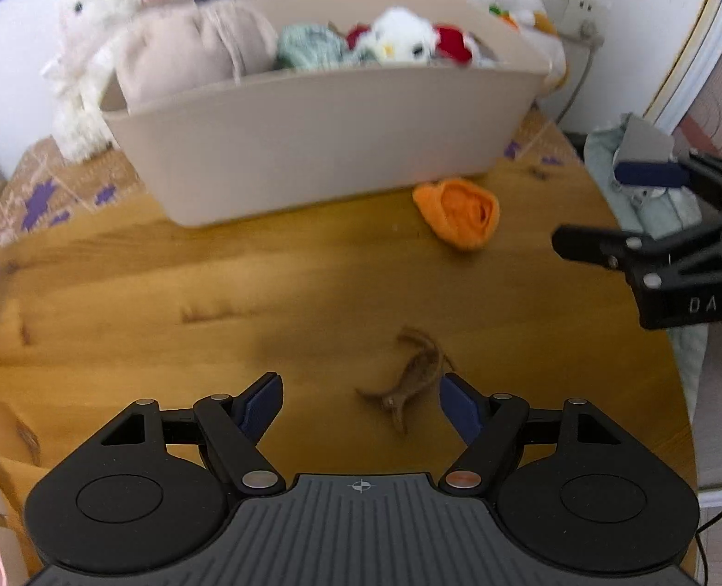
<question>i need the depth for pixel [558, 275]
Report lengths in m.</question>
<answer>Estimated at 0.271 metres.</answer>
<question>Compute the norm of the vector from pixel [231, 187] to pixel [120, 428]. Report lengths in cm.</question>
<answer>Around 17.7 centimetres, point to point.</answer>
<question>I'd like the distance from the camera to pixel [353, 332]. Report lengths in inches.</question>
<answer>About 9.2 inches.</answer>
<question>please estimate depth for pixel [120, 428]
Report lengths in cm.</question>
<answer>The depth is 7.4 centimetres.</answer>
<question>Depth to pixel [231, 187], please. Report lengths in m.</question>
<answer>Estimated at 0.212 metres.</answer>
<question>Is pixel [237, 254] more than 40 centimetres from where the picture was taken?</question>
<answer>no</answer>
